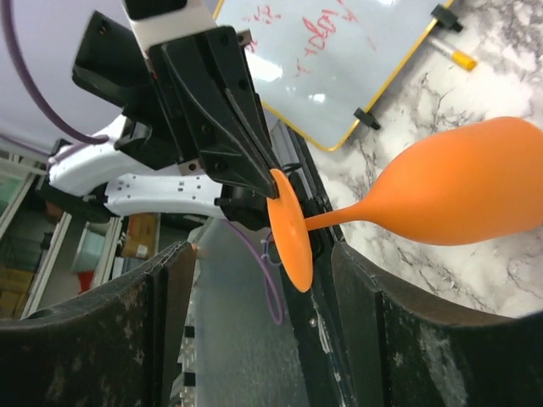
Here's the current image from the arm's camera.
From the fingertips, the distance to the marker at (462,59) comes to 37.0 cm.
